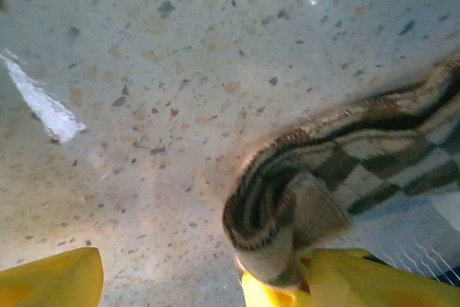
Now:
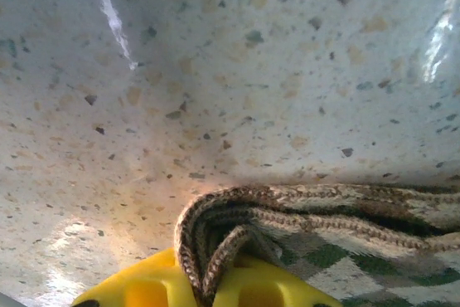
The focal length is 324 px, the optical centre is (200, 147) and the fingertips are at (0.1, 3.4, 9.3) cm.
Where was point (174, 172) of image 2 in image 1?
[137, 155]
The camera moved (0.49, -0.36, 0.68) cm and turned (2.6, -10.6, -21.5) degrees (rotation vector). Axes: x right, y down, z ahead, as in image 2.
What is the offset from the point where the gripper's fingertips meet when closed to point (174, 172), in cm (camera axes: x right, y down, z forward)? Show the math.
Match in image 1: (137, 155)
Lens distortion: small
With the camera's turn undone = (137, 155) rotated by (-2.6, 10.6, 21.5) degrees = (195, 157)
Shift in x = 195 - 174 = 21 px
Pixels from centre = 195 - 200 = -5 px
Depth = (focal length * move right - pixels from centre * move ahead) / shift = (324 * 0.49 - (-5) * 0.68) / 21 = (158.76 - (-3.4)) / 21 = 162.16 / 21 = 7.7 cm
Right of the camera = (x - centre x) * depth / focal length = (174 - 200) * 7.7 / 324 = -0.6 cm
Down from the camera = (y - centre y) * depth / focal length = (172 - 147) * 7.7 / 324 = 0.6 cm
From the fingertips = (right, down, depth) - fingertips = (-0.6, 0.6, 7.7) - (0.1, 3.4, 9.3) = (-0.7, -2.8, -1.6) cm
Between the fingers? no
